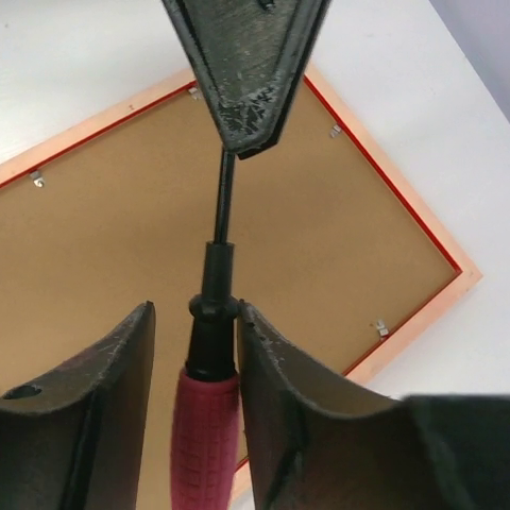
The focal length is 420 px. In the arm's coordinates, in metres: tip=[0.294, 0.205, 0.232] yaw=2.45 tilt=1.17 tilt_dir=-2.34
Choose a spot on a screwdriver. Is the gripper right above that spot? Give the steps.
Screwdriver: pixel (206, 425)
Where the gripper would land: (195, 315)
Offset right in the image ≈ 0.002 m
Offset up in the image ≈ -0.036 m
Image right, in the arm's axes = (cos(yaw), sin(yaw)) = (cos(2.45), sin(2.45)) = (-0.770, 0.638)
Image up, in the arm's axes = (-sin(yaw), cos(yaw)) = (-0.638, -0.770)
Move = offset right · image right + offset up · image up = 0.002 · (-0.770, 0.638) + (-0.036) · (-0.638, -0.770) = (0.021, 0.029) m
New position = tip + move = (0.294, 0.205) + (0.021, 0.029) = (0.315, 0.234) m
Distance to move = √(0.021² + 0.029²) = 0.036 m
Lined up (within 0.02 m)? 0.036 ≥ 0.02, so no
